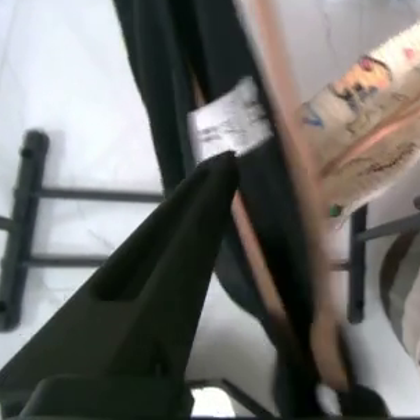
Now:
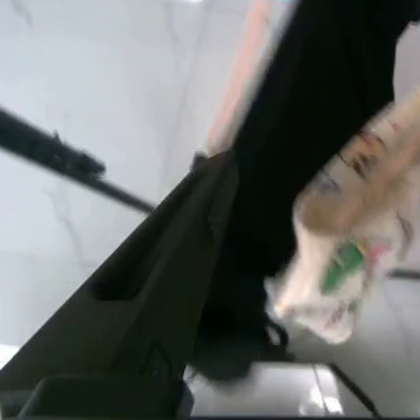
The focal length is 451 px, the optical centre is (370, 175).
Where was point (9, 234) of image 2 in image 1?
out of view
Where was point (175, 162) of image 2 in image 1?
out of view
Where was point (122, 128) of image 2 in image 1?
out of view
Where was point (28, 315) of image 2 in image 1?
out of view
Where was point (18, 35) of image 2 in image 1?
out of view
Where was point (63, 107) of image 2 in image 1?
out of view
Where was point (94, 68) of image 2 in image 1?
out of view
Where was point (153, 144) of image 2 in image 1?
out of view
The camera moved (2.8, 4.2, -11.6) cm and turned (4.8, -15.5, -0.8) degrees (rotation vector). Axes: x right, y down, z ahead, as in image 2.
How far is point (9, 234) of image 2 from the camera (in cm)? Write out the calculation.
Match in image 1: out of view, so can't triangulate
Depth by eye: about 118.2 cm
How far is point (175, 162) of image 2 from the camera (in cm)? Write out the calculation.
Match in image 1: out of view, so can't triangulate
Depth by eye: about 125.3 cm
